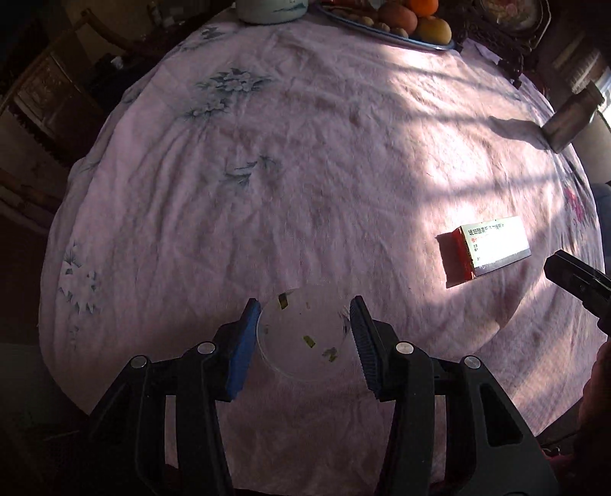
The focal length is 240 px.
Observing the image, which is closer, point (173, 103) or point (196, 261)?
point (196, 261)

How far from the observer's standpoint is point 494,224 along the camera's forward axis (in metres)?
0.165

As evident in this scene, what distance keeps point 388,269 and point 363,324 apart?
8.3 centimetres

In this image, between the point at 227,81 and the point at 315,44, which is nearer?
the point at 227,81

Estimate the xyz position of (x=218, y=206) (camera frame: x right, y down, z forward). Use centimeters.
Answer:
(-6.8, -2.9, 17.2)

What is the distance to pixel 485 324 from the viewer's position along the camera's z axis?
152mm

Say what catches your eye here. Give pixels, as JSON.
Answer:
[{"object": "clear plastic cup", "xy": [303, 340]}]

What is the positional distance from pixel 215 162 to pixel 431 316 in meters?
0.215

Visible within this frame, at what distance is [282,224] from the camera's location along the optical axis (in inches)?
6.67

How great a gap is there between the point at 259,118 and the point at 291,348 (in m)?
0.196

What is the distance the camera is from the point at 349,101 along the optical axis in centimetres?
21.1

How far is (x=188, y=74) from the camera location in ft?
0.707

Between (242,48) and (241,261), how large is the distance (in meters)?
0.313

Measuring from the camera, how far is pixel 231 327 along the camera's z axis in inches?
3.46

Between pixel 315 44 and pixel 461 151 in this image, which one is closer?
pixel 461 151

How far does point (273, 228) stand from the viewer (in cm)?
16.8

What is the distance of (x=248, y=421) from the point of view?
0.400 ft

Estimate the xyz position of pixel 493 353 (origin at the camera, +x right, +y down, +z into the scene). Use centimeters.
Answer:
(16.9, 10.0, 14.5)
